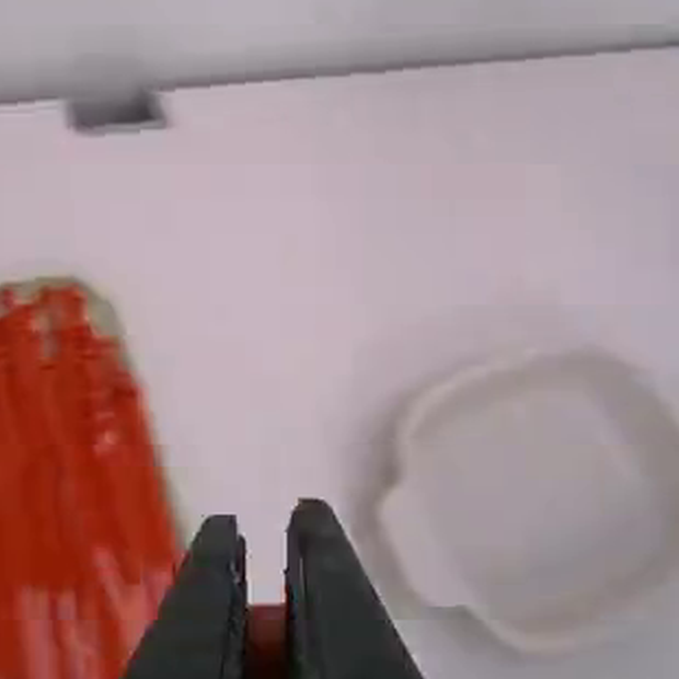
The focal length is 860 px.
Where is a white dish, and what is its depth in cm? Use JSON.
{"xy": [542, 487], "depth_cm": 49.1}
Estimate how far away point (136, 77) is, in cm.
58.6
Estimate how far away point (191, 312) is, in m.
0.490
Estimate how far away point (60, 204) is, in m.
0.502
